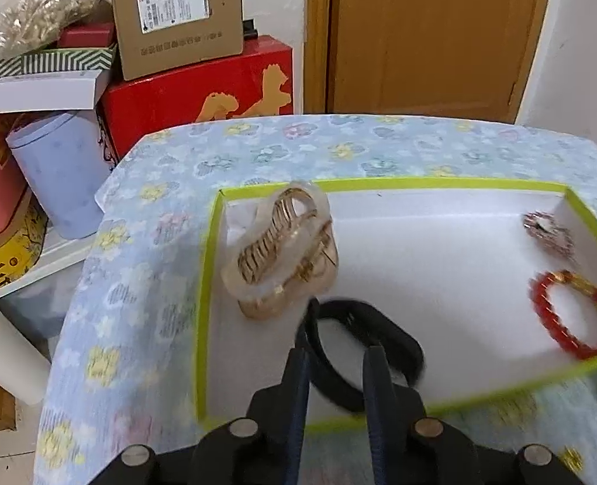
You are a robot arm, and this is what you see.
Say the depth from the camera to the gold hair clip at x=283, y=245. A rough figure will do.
19 cm
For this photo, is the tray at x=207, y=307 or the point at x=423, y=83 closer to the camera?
The tray at x=207, y=307
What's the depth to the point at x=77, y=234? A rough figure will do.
64 cm
